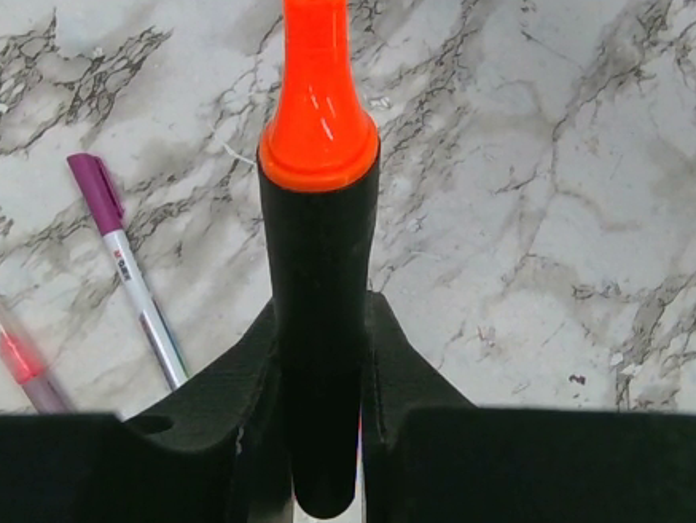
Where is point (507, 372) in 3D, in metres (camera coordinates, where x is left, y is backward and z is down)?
(-0.084, -0.332, 0.058)

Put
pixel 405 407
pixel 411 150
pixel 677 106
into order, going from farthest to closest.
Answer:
pixel 677 106, pixel 411 150, pixel 405 407

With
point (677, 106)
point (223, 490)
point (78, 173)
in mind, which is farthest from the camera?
point (677, 106)

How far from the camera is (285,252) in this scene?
0.278ft

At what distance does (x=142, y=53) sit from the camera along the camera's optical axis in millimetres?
317

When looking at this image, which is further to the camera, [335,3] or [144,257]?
[144,257]

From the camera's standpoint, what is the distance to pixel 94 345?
301 millimetres

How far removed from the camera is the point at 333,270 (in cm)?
8.6

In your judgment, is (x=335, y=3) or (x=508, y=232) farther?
(x=508, y=232)

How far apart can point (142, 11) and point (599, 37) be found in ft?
0.852

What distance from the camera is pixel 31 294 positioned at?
0.979ft

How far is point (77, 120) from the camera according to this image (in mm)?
308

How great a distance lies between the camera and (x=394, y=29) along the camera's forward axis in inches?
13.36

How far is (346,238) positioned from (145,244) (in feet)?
0.809

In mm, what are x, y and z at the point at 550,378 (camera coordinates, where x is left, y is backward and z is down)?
(-108, -336, 62)

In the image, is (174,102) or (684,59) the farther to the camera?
(684,59)

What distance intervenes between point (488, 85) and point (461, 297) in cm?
12.0

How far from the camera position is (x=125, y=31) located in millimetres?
316

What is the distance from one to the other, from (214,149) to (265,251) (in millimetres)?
58

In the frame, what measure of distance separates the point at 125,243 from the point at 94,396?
0.073 metres

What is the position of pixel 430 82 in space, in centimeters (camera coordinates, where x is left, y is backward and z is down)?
(-4.6, -34.0, -9.9)

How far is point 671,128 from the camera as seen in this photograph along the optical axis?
362 mm

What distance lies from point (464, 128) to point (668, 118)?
0.422 ft
